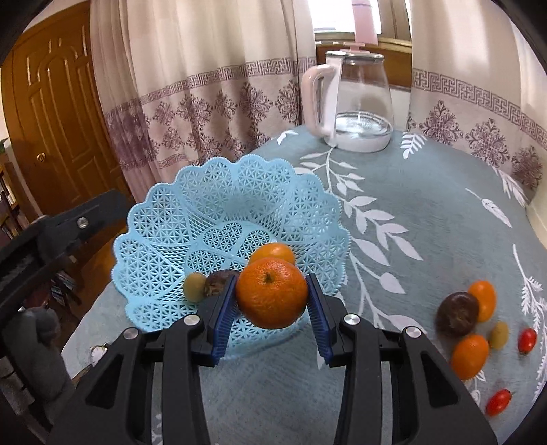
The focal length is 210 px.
From the camera's point of view, is pixel (337, 234) or pixel (178, 63) farther away?
pixel (178, 63)
How far away does pixel (163, 174) sit from the point where this was shot in cm?
approx. 110.6 cm
I want to know how far pixel (326, 388) is from the camera. Answer in cm.
approx. 11.9 cm
Pick the nearer of pixel (448, 203) and pixel (99, 267).
pixel (448, 203)
How far into the scene is pixel (149, 129), counting from the camera in cm?
approx. 91.9 cm
Report the point-to-point distance between pixel (149, 129) and pixel (178, 63). Answer in cm.
approx. 42.1 cm
